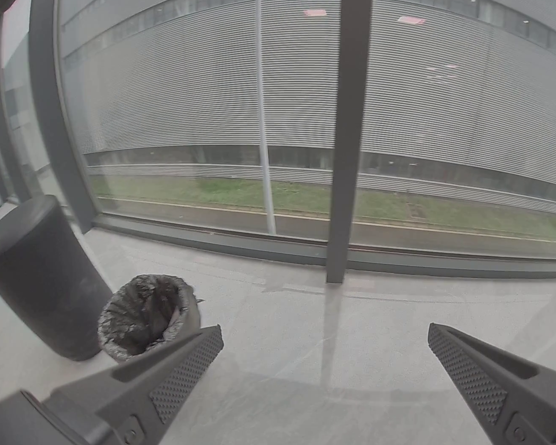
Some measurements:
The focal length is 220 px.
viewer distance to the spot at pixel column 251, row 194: 843 mm.
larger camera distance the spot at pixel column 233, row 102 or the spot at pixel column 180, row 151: The spot at pixel column 180, row 151.
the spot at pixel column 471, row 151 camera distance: 497 mm.
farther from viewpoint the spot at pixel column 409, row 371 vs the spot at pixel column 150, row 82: The spot at pixel column 150, row 82.
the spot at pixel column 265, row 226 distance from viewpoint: 909 mm.
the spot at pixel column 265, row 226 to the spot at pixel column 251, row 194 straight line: 148 mm.
